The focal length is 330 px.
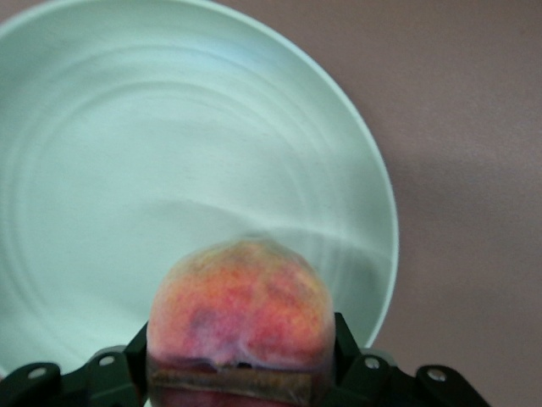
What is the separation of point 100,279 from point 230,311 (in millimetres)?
108

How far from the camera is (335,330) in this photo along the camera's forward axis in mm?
131

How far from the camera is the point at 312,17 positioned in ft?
0.49

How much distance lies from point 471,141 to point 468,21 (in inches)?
2.11

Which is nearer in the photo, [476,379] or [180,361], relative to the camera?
[180,361]

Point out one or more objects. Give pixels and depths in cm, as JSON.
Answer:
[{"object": "plate", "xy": [128, 170], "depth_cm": 16.7}, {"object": "peach", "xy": [241, 297], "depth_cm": 11.4}]

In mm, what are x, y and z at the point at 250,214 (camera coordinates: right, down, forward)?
(-12, 5, 169)

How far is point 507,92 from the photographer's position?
0.501ft

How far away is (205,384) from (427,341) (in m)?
0.14

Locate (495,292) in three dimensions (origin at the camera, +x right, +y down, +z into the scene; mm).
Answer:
(122, 48, 177)

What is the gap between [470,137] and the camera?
158 mm

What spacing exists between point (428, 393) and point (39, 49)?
19.9cm

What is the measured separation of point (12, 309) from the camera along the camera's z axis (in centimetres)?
18.1

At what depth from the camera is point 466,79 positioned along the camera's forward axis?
15.2cm

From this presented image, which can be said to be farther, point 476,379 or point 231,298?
point 476,379

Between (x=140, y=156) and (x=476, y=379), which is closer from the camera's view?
(x=140, y=156)

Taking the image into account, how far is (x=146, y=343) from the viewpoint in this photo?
0.12 metres

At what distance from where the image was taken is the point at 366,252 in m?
0.16
